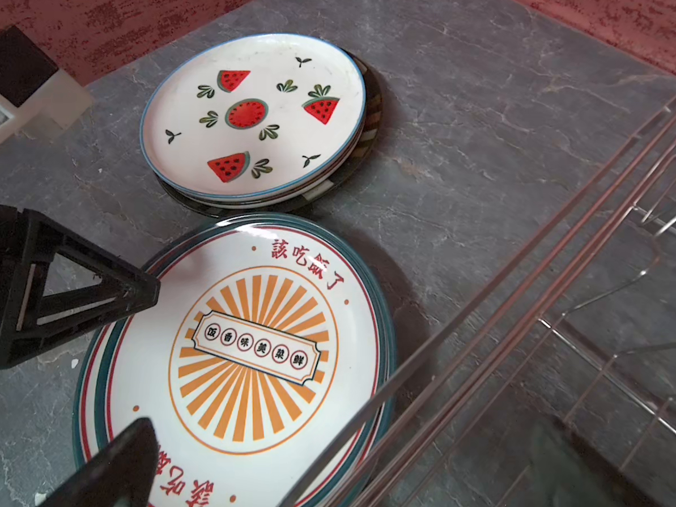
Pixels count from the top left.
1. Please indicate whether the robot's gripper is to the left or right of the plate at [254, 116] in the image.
right
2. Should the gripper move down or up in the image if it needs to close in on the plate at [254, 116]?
up
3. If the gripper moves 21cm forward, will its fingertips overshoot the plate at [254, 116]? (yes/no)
no
